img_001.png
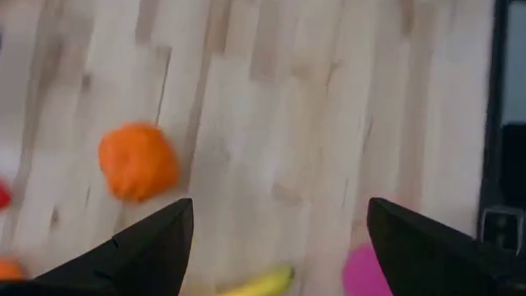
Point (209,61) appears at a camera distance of 14.0 in.
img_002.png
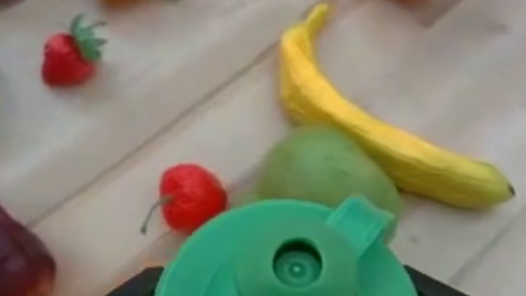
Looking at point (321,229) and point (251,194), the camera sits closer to point (321,229).
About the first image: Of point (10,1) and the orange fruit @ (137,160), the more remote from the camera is point (10,1).
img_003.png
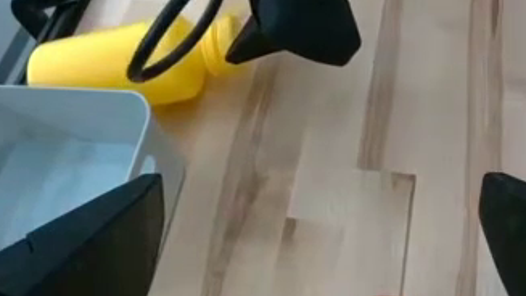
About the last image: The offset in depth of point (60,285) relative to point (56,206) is -14.7 in.
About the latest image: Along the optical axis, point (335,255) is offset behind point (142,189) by 10.4 in.
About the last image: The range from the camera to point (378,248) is 14.0 in.
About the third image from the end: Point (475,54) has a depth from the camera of 15.2 in.
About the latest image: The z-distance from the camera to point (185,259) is 15.4 in.
